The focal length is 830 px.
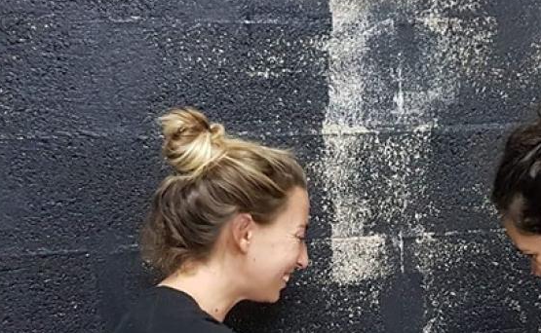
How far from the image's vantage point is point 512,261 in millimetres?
1745

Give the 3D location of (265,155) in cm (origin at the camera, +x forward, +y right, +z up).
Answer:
(141, -1, 2)

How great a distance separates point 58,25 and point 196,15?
0.26m

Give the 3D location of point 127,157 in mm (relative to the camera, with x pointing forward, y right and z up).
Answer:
(1683, -276, 16)

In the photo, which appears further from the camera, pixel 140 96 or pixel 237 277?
pixel 140 96

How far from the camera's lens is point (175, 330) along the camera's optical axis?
49.7 inches

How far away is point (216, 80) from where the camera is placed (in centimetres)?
168

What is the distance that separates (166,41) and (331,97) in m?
0.34

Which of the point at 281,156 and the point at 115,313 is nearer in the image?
the point at 281,156

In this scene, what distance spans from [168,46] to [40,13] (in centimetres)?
24

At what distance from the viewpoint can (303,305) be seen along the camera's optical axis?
173 cm

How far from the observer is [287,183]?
4.62ft

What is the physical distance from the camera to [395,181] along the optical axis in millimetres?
1716

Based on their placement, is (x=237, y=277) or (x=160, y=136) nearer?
(x=237, y=277)

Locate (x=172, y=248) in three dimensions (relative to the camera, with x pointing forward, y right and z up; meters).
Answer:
(1.40, -0.16, -0.14)

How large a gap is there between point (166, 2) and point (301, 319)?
0.69 meters

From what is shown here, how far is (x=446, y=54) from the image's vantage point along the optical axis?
1.71m

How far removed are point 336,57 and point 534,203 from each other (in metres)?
0.59

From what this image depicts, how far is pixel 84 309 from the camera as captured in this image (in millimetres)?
1699

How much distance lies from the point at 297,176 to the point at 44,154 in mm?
534

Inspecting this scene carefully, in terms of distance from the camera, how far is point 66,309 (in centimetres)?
170
